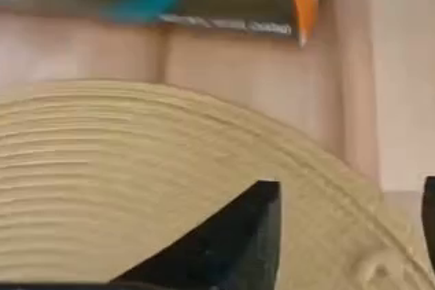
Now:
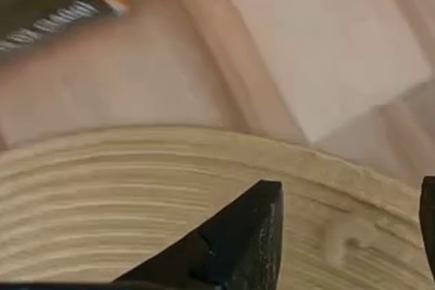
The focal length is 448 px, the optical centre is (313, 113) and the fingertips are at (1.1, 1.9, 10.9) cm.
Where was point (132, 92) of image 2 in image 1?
[274, 95]
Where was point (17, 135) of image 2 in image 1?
[177, 79]
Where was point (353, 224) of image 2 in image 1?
[388, 258]
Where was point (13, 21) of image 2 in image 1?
[241, 11]
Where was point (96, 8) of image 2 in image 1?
[291, 33]
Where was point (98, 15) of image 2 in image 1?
[287, 37]
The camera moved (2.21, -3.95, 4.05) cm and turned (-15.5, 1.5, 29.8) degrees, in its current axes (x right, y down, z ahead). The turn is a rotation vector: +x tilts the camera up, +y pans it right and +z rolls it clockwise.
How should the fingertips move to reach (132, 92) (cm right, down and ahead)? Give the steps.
In image 1: (274, 95)
Lens distortion: small
Without the rotation = (274, 95) rotated by (15.5, -1.5, -29.8) degrees = (225, 1)
Shift in x = 225 - 132 = 93 px
Pixels from centre = 225 - 313 = -88 px
Depth = (focal length * move right - pixels from centre * move ahead) / shift = (448 * 2.21 - (-88) * 4.05) / 93 = (990.08 - (-356.4)) / 93 = 1346.48 / 93 = 14.5 cm
Right of the camera = (x - centre x) * depth / focal length = (132 - 313) * 14.5 / 448 = -5.9 cm
Down from the camera = (y - centre y) * depth / focal length = (92 - 113) * 14.5 / 448 = -0.7 cm
From the fingertips = (right, down, depth) - fingertips = (-5.9, -0.7, 14.5) - (1.1, 1.9, 10.9) = (-7.0, -2.6, 3.6) cm
Between the fingers? no
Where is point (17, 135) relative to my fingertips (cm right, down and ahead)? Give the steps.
In image 1: (177, 79)
Lens distortion: small
Without the rotation = (177, 79) rotated by (15.5, -1.5, -29.8) degrees = (129, 37)
Shift in x = 129 - 17 = 112 px
Pixels from centre = 129 - 313 = -184 px
Depth = (focal length * move right - pixels from centre * move ahead) / shift = (448 * 2.21 - (-184) * 4.05) / 112 = (990.08 - (-745.2)) / 112 = 1735.28 / 112 = 15.5 cm
Right of the camera ~ -10.4 cm
Down from the camera ~ 0.8 cm
From the fingertips = (right, down, depth) - fingertips = (-10.4, 0.8, 15.5) - (1.1, 1.9, 10.9) = (-11.5, -1.1, 4.6) cm
Between the fingers? no
